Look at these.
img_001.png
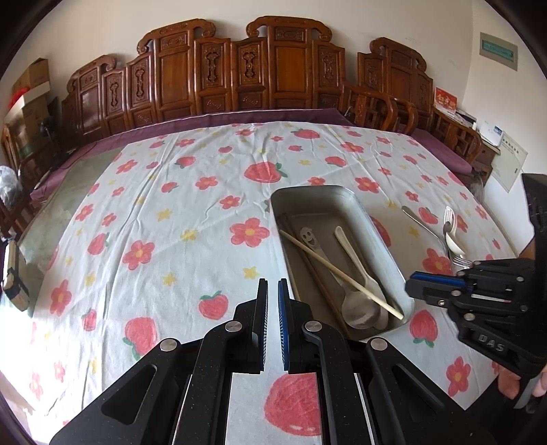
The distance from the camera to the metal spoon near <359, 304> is 203mm.
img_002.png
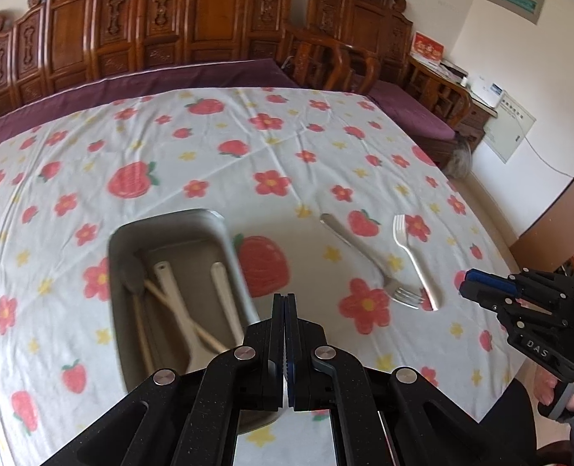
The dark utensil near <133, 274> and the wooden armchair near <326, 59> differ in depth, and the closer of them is the dark utensil.
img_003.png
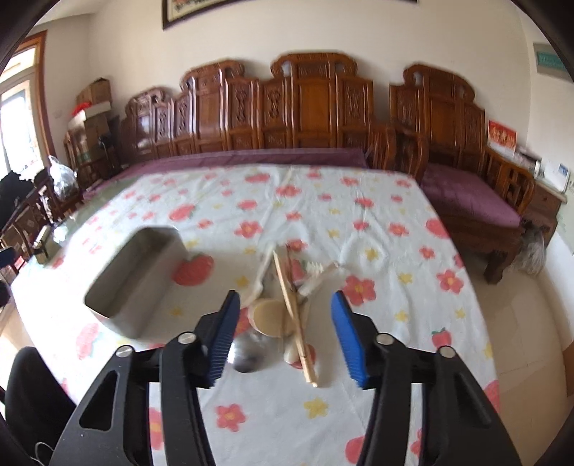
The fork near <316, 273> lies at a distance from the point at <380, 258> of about 119mm.
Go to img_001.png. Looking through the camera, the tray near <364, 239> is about 262mm away.
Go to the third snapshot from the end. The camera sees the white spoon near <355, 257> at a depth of 259mm.
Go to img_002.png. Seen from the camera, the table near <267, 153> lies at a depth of 413mm.
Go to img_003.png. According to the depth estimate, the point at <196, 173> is 734mm from the camera.
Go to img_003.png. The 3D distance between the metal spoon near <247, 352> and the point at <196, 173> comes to 682mm.
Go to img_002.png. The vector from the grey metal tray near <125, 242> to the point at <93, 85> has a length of 1029mm.
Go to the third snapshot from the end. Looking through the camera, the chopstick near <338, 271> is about 233mm away.
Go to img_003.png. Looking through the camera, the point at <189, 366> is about 63mm away.
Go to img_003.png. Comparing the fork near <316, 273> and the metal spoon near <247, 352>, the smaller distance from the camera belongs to the metal spoon.
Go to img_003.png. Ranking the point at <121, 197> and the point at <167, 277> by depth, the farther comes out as the point at <121, 197>.
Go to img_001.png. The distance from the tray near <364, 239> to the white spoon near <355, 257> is 27mm.
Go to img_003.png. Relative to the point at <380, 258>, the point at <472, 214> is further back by 286mm.
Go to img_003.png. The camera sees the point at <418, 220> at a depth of 432mm.
